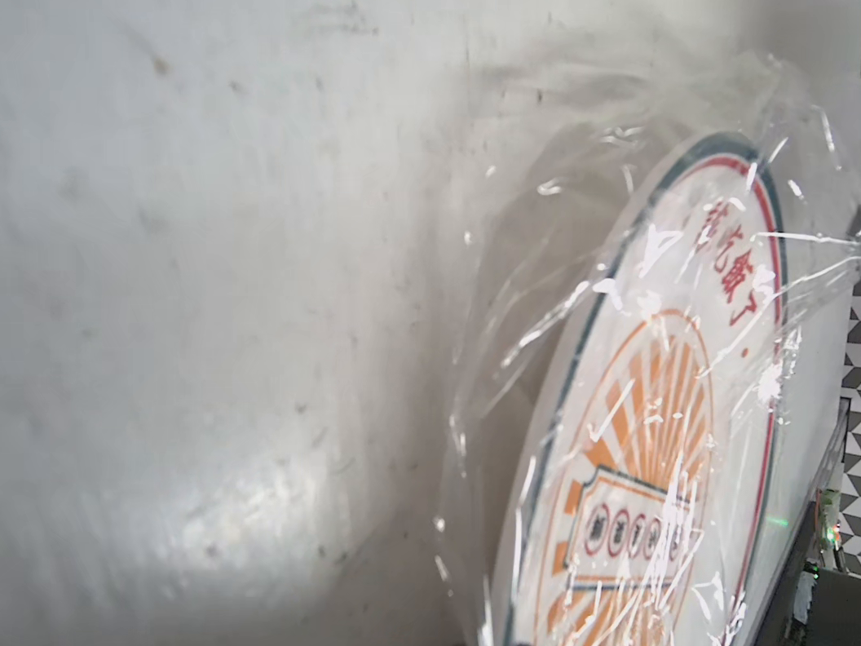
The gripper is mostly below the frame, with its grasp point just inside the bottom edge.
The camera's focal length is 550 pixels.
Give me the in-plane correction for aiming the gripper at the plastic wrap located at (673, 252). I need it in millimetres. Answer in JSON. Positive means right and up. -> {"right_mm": 56, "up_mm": 45}
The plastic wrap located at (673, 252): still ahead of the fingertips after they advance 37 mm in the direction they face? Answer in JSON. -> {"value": true}
